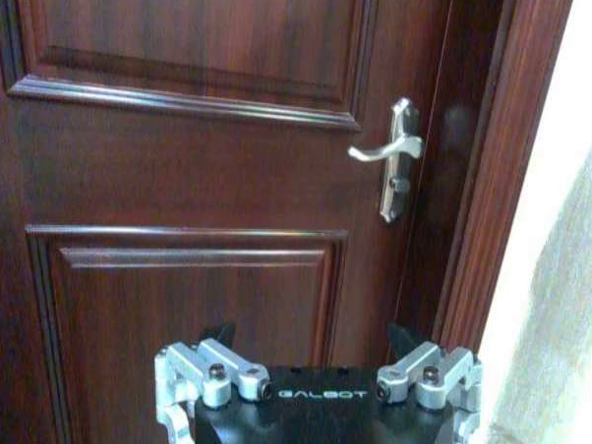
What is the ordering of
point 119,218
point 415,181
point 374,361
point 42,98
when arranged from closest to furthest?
1. point 42,98
2. point 119,218
3. point 415,181
4. point 374,361

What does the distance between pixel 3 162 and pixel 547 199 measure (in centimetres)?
71.2

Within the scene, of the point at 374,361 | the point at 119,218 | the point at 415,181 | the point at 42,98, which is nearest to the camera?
the point at 42,98

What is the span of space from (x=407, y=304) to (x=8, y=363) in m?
0.60

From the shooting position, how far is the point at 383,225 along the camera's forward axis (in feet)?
1.71

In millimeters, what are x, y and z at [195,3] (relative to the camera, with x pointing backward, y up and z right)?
(-382, 197, -121)

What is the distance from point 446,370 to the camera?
136mm

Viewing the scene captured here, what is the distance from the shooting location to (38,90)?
0.37 meters

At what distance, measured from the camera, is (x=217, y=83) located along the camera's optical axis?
411 millimetres

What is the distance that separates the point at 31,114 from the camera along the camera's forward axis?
37.1cm

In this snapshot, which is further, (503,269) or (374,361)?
(374,361)

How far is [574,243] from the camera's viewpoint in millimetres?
485

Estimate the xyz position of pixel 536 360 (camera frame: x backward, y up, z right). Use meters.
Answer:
(-0.540, -0.178, 0.411)

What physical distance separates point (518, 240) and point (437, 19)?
26.7cm

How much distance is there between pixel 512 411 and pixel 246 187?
1.815ft

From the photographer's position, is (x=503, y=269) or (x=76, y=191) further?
(x=503, y=269)

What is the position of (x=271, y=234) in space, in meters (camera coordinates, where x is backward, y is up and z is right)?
(-0.483, -0.014, -0.037)

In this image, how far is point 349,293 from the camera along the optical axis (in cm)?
54.4

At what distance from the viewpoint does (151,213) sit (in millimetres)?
435

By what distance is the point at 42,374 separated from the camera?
45.5 cm

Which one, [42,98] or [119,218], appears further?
[119,218]

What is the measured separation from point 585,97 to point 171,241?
578 mm

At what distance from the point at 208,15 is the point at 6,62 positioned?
0.736 feet
